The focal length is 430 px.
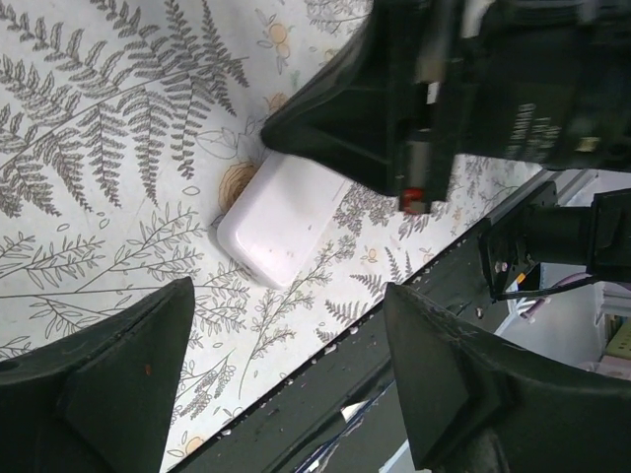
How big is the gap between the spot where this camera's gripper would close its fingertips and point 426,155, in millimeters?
77

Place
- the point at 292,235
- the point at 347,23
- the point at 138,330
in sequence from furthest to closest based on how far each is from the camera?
the point at 347,23, the point at 292,235, the point at 138,330

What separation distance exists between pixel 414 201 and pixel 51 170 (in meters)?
0.155

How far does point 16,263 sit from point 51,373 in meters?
0.124

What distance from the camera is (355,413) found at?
1.014 feet

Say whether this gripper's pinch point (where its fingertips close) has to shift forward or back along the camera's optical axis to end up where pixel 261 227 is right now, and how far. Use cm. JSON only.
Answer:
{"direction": "forward", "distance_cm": 7.5}

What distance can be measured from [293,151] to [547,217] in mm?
351

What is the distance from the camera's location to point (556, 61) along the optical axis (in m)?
0.141

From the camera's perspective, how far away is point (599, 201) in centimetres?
43.0

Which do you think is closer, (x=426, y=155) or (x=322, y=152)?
(x=426, y=155)

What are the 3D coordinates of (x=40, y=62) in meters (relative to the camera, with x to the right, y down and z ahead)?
(-0.111, -0.071, 0.166)

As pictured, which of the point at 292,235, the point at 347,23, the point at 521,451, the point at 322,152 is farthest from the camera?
the point at 347,23

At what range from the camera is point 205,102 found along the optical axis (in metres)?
0.218

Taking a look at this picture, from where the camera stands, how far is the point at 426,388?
0.104 meters

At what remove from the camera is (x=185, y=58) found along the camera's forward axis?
21.0 cm

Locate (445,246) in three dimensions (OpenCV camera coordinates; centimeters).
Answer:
(11.7, 0.9, 38.9)

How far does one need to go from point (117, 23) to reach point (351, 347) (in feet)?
0.790

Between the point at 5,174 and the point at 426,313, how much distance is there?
164mm

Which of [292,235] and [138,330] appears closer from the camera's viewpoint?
[138,330]

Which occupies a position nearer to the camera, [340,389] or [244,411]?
[244,411]

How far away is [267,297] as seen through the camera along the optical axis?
0.251m

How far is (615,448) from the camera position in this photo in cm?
4.9

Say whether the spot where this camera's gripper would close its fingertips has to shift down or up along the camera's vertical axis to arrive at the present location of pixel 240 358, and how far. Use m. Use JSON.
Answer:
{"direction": "down", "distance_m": 0.049}

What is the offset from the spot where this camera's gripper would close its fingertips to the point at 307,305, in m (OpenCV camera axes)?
(0.004, 0.024, 0.125)

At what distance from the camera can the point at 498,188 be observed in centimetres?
46.0

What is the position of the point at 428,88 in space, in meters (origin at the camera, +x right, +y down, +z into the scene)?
(0.040, -0.053, 0.155)

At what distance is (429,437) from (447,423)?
0.047 feet
